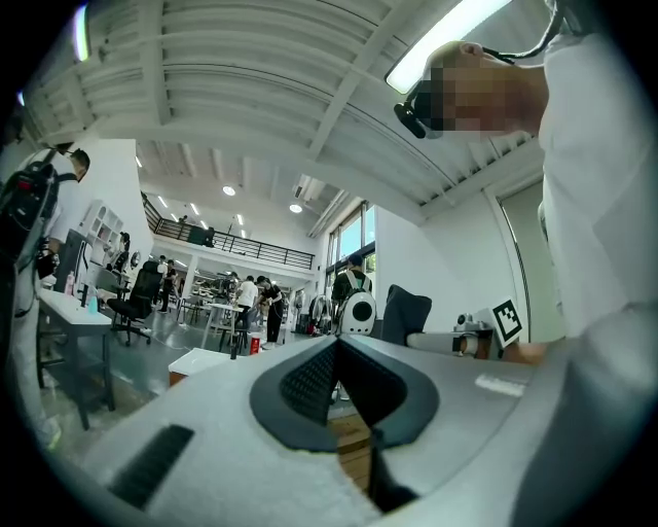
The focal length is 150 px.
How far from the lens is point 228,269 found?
6095mm

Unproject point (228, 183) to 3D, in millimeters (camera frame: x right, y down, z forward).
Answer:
(-4986, -3741, 6169)

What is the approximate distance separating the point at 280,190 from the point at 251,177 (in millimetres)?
1397

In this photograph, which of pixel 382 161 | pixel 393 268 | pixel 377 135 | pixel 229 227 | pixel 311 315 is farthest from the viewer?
pixel 229 227

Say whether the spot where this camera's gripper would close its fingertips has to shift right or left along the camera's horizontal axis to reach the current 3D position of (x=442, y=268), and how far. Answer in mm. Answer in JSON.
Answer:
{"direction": "right", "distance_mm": 1550}

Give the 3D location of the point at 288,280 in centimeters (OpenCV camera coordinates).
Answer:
(-213.6, 92.0, 729.2)

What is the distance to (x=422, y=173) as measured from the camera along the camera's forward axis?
1691mm

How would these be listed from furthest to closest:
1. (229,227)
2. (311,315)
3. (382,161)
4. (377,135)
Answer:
(229,227)
(311,315)
(382,161)
(377,135)

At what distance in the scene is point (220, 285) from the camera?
11.526 ft

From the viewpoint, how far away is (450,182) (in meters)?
1.696

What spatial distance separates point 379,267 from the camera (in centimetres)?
321.7

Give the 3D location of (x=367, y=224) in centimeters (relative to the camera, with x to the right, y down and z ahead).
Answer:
(107.3, -112.6, 462.2)

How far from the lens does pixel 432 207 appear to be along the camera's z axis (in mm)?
2128

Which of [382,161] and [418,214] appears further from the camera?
[418,214]

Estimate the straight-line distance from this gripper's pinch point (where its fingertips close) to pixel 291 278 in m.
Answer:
7.452

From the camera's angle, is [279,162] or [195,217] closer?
[279,162]

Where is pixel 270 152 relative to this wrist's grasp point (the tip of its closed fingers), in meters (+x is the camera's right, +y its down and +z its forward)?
(-0.659, -1.202, 1.266)

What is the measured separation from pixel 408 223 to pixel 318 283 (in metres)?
4.921

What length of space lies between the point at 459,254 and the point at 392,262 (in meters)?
1.301

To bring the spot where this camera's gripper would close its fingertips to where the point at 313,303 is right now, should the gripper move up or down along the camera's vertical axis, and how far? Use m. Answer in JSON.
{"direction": "down", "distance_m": 1.480}

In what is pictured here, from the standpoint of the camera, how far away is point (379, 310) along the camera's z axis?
9.674 ft

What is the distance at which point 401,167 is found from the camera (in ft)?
5.466

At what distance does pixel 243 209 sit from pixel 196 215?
7.557ft

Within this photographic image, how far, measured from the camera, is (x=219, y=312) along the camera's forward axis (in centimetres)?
280.1

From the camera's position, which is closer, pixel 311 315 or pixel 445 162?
pixel 445 162

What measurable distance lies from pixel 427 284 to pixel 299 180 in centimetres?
497.1

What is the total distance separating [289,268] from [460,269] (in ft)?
20.966
